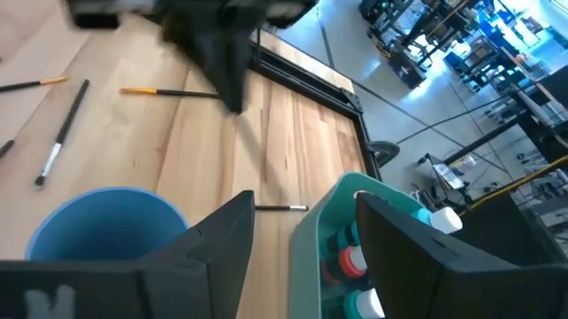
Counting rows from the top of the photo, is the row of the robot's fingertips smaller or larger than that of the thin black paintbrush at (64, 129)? larger
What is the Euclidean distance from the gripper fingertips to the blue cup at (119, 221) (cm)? around 16.5 cm
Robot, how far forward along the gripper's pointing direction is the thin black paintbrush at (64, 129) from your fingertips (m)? around 0.201 m
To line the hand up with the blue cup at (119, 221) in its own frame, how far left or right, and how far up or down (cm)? 13.0 cm left, then 5.9 cm down
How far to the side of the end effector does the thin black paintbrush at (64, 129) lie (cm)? 24.4 cm left
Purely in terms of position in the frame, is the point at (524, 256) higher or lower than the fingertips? lower
